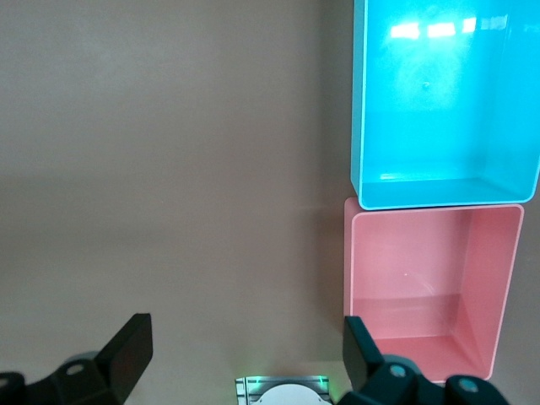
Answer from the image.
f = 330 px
Which lies at the greater depth: point <29, 386> or point <20, 363>?

Point <20, 363>

Is it point <497, 367> or point <31, 81> that's farther from the camera?

Point <497, 367>

So how far away from us is point <371, 141> in this picture (inches)?

20.5 inches

Point <416, 272> — depth (inches)?

23.4 inches

